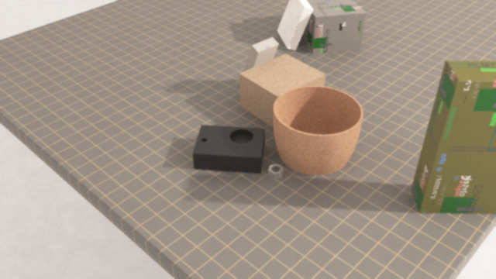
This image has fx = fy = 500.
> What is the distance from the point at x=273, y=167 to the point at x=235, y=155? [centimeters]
~5.8 cm
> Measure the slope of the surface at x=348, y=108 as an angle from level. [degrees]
~88 degrees
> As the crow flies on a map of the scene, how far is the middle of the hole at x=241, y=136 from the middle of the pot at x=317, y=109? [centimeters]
~10.6 cm
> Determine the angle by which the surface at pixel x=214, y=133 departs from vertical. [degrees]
~90 degrees
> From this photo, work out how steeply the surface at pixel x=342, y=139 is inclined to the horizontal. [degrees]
~89 degrees
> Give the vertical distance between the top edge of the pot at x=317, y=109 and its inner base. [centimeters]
~7.4 cm
